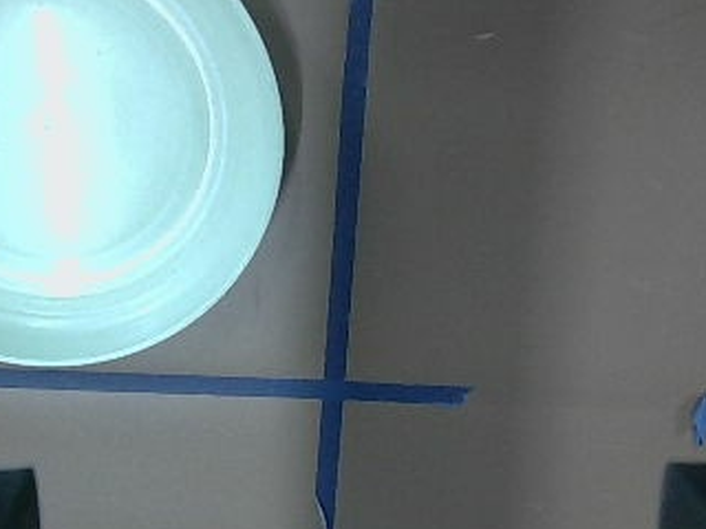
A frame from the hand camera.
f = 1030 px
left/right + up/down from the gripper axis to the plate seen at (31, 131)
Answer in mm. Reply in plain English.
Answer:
The alignment correction needed for the plate seen at (31, 131) in gripper coordinates is 117 mm left and 27 mm up.
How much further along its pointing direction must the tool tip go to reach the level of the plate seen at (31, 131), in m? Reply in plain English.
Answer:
In the gripper's forward direction, the gap from the tips to the plate seen at (31, 131) measures 0.274 m.
